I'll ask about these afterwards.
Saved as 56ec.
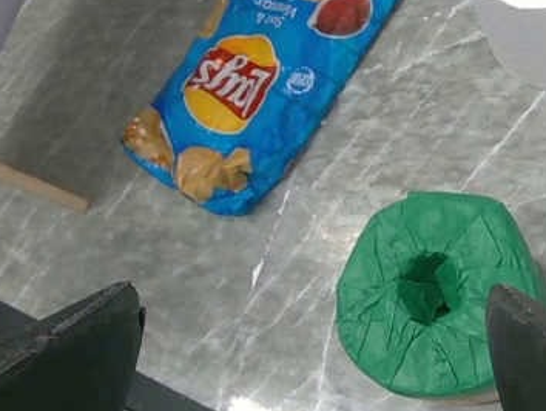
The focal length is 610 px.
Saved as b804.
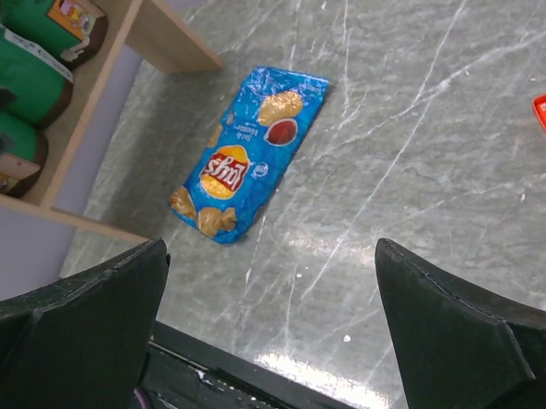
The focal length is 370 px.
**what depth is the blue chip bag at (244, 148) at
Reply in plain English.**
Around 60.9 cm.

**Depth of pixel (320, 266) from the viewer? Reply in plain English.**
About 50.2 cm.

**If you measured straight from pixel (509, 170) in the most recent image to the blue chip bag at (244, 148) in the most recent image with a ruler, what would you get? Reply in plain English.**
Just about 38.2 cm.

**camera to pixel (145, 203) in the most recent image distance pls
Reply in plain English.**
Roughly 74.4 cm from the viewpoint.

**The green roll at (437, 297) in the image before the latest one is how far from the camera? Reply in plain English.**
33.3 cm.

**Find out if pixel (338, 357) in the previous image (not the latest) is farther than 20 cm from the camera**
yes

